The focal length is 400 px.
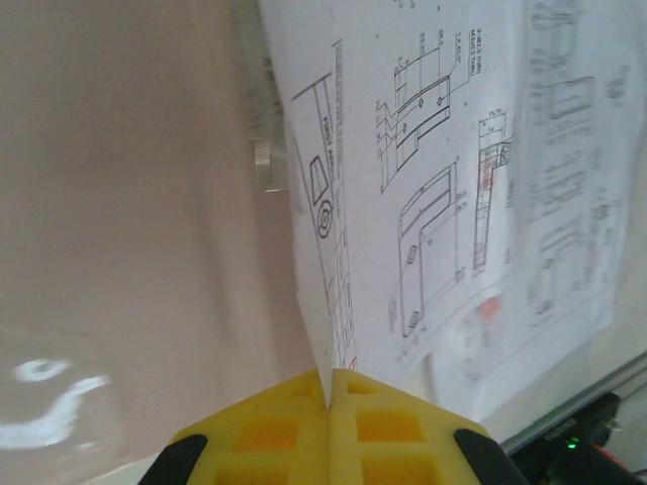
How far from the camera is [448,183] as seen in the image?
0.21m

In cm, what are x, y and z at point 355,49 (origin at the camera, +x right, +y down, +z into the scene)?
(1.2, -7.6, 15.6)

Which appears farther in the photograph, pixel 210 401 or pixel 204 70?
pixel 210 401

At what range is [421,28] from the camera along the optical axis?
0.17m

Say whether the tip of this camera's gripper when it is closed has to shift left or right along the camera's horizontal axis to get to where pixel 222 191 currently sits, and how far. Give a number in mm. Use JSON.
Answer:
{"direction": "left", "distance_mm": 40}

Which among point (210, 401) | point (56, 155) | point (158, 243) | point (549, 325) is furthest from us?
point (549, 325)

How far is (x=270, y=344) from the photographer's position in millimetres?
186

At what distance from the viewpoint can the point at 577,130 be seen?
0.819 ft

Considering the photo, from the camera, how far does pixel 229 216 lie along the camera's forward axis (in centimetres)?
15.7

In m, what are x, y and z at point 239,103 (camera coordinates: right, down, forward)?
(-0.031, -0.051, 0.146)

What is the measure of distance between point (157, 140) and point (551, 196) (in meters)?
0.24

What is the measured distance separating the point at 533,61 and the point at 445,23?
0.224 feet

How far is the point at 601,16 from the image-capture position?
22.7cm

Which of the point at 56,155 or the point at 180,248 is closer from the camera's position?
the point at 56,155

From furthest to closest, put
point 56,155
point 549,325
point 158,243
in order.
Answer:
point 549,325 → point 158,243 → point 56,155

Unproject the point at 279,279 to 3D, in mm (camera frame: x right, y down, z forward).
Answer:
(-20, 17, 178)

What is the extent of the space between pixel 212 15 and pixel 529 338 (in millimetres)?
295

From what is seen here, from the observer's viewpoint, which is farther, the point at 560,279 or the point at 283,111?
the point at 560,279

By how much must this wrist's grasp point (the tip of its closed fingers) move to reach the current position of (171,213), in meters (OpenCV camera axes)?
(-0.058, -0.045, 0.052)

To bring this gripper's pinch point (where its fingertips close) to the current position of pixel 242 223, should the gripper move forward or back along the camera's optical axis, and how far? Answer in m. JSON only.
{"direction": "forward", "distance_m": 0.067}

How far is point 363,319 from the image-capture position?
20.1cm

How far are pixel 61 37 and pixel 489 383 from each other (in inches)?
12.28

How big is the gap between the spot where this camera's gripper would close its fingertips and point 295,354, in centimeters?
10.4

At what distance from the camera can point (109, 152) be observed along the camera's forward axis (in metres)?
0.13

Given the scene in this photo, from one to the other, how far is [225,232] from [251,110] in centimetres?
4.8

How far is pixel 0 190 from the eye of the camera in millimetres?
119

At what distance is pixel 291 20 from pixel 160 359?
0.458ft
